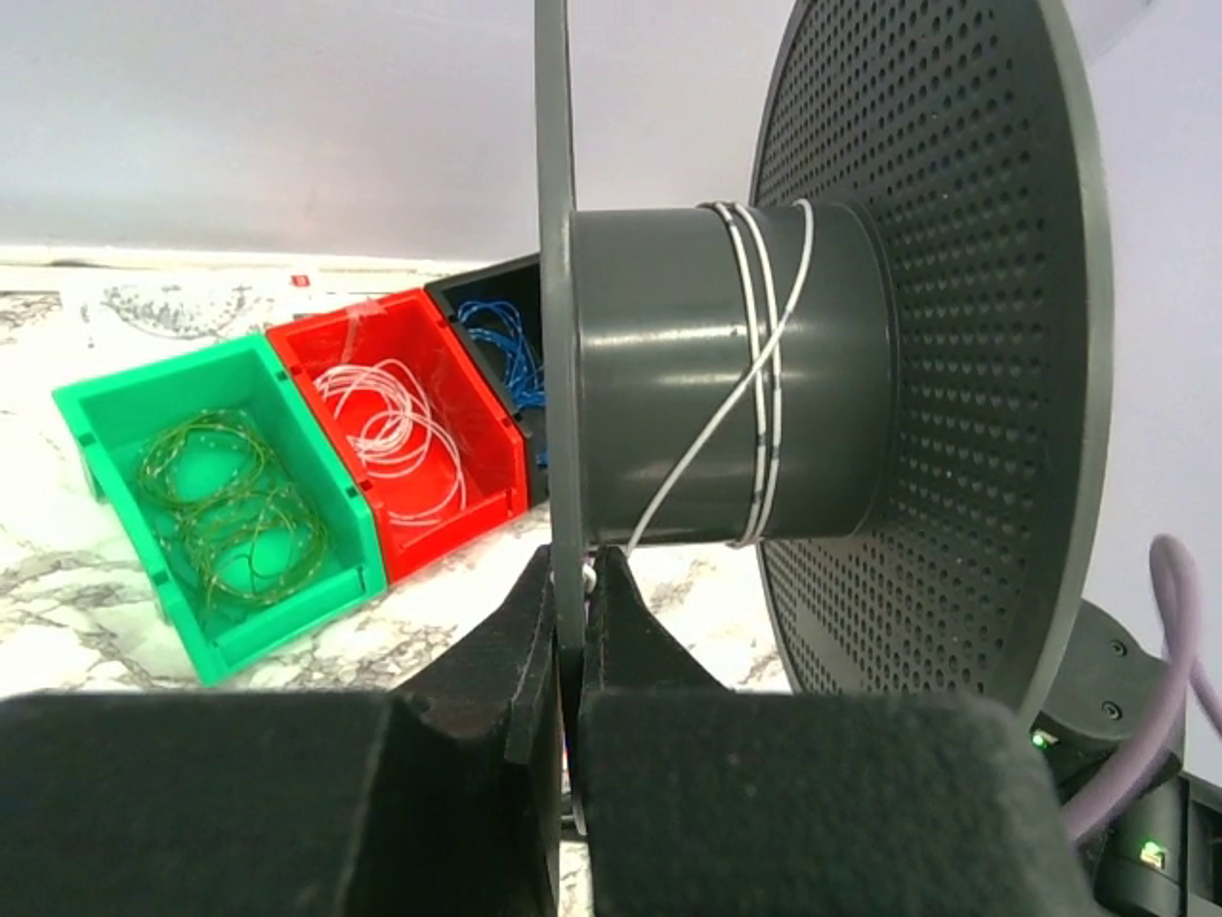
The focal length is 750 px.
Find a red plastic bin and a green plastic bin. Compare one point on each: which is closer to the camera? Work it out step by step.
Red plastic bin: pixel (401, 325), depth ≈ 55.7 cm
Green plastic bin: pixel (117, 415), depth ≈ 44.4 cm
Depths: 44.4 < 55.7
Closer to the camera: green plastic bin
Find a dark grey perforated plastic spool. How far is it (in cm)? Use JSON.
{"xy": [944, 113], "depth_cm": 12.3}
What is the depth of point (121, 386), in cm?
42.6
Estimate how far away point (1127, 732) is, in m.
0.243
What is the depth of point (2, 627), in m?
0.420
